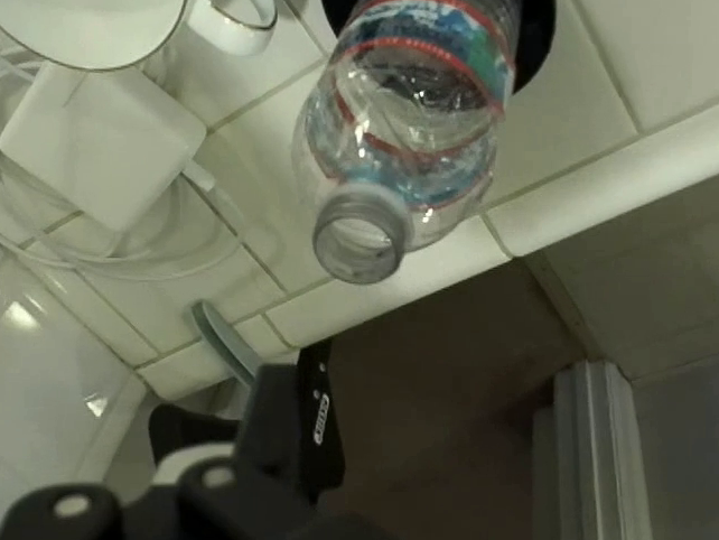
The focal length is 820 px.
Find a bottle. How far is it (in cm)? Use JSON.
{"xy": [394, 136], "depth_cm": 25.5}
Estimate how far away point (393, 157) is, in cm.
25.4
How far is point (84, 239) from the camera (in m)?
0.478
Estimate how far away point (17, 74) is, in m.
0.408
